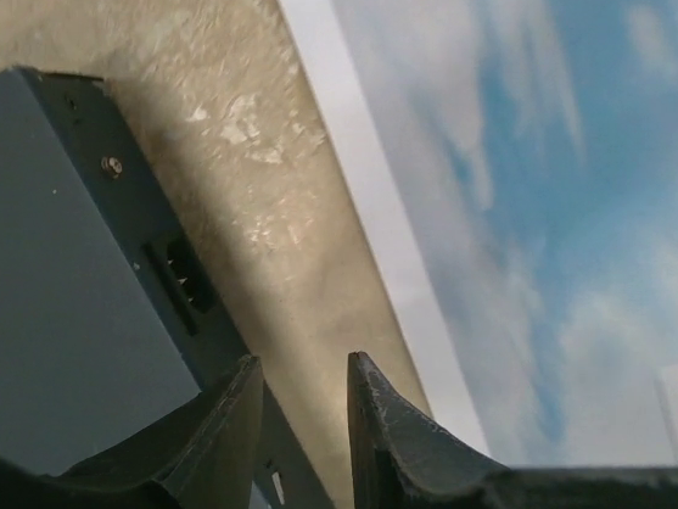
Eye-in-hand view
<question>How far is the spot at pixel 364,33 located from the spot at pixel 402,346 (centimeters)? No need to be exact. Leave out the unit.</question>
<answer>10</answer>
<question>please estimate depth for the spot at pixel 403,295
Answer in centimeters. No need to be exact. Leave out the unit.</question>
<answer>18</answer>
<question>Do you think the spot at pixel 90,314 or the spot at pixel 313,364 is closer to the camera?</question>
<answer>spot at pixel 90,314</answer>
